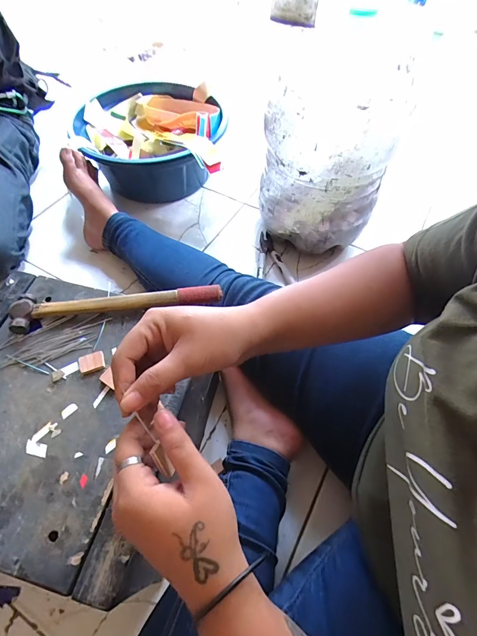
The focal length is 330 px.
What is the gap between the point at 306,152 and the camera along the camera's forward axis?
1.711 ft

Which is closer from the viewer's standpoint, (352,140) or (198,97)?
(352,140)

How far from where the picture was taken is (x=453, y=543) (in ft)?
0.556

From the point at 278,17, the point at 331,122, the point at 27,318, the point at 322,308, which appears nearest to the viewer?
the point at 322,308

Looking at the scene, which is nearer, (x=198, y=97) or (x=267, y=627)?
(x=267, y=627)

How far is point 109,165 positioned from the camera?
71.8 centimetres

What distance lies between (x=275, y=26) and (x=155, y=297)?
191.3 centimetres

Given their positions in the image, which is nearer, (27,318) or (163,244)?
(27,318)

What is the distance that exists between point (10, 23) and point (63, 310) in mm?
2536

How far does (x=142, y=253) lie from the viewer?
628 millimetres

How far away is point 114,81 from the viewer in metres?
1.485

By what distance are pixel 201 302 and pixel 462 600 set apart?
0.324m

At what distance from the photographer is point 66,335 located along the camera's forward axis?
15.16 inches

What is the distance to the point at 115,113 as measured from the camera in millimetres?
856

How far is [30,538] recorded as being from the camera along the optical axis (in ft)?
0.926

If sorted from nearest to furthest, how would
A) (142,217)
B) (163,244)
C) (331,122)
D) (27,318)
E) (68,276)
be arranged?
(27,318)
(331,122)
(163,244)
(68,276)
(142,217)

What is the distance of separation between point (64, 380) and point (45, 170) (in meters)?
0.807

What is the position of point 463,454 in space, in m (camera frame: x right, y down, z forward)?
(0.122, 0.074, 0.182)

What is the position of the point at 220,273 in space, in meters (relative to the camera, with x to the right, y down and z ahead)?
(-0.031, -0.075, 0.560)

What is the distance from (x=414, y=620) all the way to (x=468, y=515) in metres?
0.069

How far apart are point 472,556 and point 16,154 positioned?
3.262ft

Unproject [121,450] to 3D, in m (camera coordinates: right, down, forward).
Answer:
(-0.079, 0.089, 0.226)

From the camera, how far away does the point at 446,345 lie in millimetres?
211
